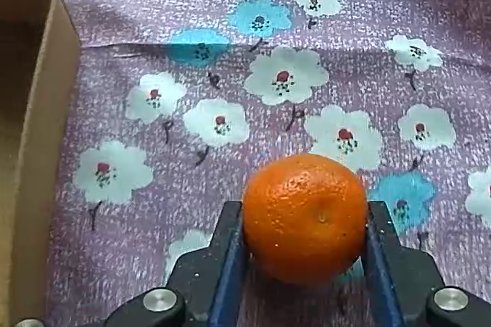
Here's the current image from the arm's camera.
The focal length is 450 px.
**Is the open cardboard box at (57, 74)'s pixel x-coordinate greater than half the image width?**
No.

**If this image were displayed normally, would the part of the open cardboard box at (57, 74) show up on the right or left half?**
Left.

